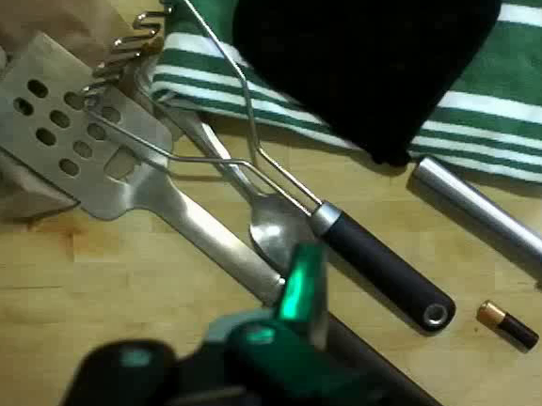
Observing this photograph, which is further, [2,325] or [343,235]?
[2,325]

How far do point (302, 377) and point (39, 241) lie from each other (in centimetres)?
49.0

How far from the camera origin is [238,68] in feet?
1.653

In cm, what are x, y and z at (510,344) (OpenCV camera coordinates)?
(18.4, 11.0, 51.3)

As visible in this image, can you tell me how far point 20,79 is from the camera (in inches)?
21.06

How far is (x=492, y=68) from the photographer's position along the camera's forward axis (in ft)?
1.568

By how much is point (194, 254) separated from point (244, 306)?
55mm

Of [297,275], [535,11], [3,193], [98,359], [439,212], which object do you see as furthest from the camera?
[3,193]

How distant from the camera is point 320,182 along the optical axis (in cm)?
52.4

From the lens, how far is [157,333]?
0.553 metres

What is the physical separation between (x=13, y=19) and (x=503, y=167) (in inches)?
14.71

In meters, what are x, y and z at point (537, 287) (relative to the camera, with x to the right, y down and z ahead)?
(0.203, 0.065, 0.505)

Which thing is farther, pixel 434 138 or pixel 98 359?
pixel 434 138

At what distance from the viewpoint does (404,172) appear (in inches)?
20.24

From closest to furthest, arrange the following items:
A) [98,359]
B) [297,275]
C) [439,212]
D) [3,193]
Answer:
[98,359], [297,275], [439,212], [3,193]

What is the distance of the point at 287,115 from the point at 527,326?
0.240 metres

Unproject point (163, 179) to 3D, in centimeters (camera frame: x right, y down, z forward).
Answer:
(-7.9, -1.7, 54.1)

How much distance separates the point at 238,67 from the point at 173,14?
0.198 feet

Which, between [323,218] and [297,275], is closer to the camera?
[297,275]

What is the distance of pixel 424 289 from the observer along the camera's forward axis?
1.641 ft

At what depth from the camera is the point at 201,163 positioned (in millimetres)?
538

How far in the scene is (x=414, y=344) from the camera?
20.64 inches

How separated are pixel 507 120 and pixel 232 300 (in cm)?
24.7
